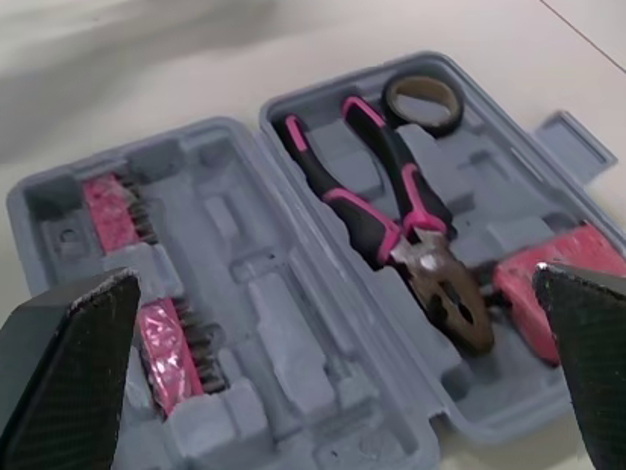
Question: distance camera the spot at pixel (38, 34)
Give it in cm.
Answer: 38.3 cm

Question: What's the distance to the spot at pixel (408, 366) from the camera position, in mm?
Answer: 234 mm

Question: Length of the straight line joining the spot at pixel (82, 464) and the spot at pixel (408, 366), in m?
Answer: 0.175 m

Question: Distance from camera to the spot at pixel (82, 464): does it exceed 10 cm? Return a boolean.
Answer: false

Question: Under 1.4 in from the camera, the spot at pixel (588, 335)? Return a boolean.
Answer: false

